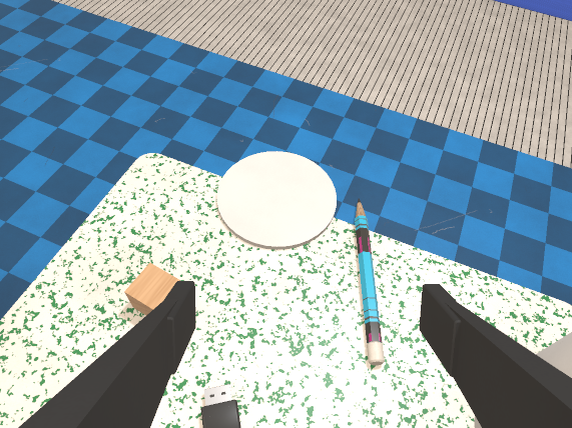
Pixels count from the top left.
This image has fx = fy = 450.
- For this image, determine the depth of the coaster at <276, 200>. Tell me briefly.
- 32.2 centimeters or so.
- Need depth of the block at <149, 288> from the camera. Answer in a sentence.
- It's 25.8 centimeters away.
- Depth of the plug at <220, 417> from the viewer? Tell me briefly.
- 23.4 centimeters.
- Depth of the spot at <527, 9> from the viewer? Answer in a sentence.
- The depth is 198.7 centimeters.
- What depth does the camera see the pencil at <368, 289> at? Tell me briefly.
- Close to 27.9 centimeters.
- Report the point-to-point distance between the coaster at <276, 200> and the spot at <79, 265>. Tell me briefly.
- Roughly 13.8 centimeters in a straight line.
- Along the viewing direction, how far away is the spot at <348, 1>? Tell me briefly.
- About 194.7 centimeters from the camera.
